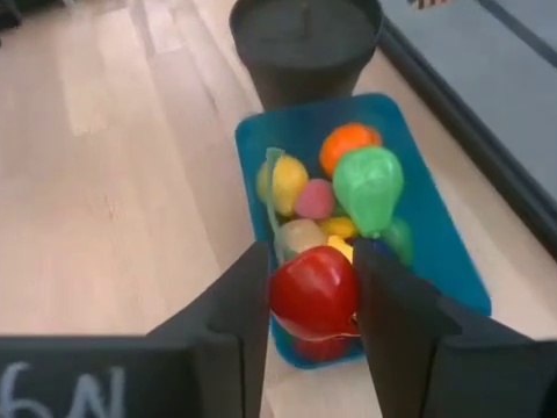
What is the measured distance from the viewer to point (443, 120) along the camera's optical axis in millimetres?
360

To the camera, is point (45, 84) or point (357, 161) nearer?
point (357, 161)

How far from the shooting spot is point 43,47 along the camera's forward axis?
450mm

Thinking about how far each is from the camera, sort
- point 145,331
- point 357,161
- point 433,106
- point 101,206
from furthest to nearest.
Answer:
point 433,106
point 101,206
point 145,331
point 357,161

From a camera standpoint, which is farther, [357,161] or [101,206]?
[101,206]

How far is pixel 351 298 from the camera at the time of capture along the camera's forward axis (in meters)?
0.097

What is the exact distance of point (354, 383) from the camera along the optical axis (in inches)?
10.28

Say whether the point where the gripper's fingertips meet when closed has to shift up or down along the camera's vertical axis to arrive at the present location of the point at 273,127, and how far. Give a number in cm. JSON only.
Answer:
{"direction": "up", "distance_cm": 8.3}

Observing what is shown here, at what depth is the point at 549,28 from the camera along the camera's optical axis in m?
1.768

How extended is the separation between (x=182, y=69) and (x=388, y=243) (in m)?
0.297

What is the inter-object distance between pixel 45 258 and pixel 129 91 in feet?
0.643

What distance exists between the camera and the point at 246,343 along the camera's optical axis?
6.1 cm

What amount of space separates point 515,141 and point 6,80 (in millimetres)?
1550

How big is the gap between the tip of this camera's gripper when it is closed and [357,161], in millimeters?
158

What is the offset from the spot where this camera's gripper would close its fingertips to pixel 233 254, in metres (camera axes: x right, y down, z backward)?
(-0.046, 0.020, -0.201)

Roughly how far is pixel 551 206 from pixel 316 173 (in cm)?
19.2

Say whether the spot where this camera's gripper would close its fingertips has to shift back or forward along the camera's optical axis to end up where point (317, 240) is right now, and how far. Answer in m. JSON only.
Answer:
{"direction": "forward", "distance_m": 0.159}

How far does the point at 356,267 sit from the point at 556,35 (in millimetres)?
2226

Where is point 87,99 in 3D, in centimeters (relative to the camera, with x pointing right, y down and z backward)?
(-20.8, -11.9, -40.4)

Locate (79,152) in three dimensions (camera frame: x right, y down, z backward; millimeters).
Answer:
(-197, -56, -368)

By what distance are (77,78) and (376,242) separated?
375mm

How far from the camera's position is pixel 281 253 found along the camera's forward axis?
27.1cm

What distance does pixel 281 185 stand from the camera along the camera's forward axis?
0.290 m

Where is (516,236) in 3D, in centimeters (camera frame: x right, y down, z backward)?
(19.5, 2.2, -30.8)

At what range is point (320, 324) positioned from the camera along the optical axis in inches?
3.74

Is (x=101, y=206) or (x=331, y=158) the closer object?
(x=331, y=158)

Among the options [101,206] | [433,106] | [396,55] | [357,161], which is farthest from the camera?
[396,55]
